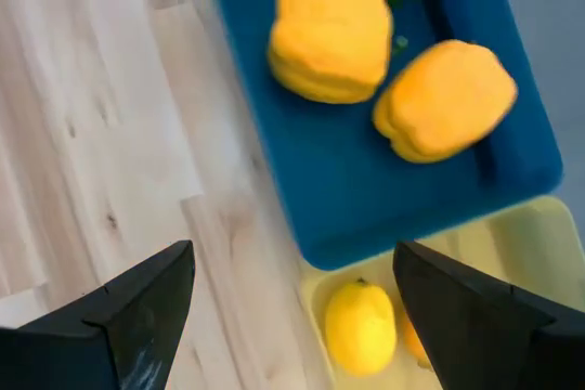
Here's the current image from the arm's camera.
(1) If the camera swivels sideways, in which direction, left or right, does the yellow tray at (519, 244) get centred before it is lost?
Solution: right
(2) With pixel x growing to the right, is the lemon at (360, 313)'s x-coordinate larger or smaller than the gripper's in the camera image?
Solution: larger
